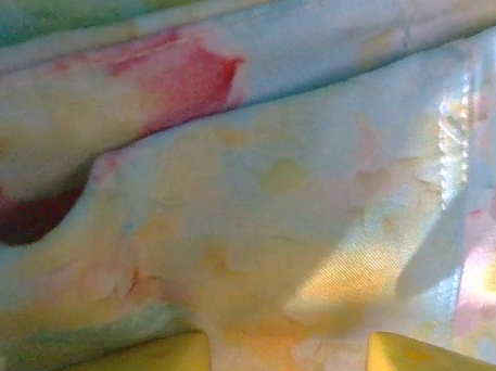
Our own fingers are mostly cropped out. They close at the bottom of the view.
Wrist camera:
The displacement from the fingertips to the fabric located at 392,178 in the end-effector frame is 2.4 cm to the right, 3.4 cm up and 2.0 cm forward.
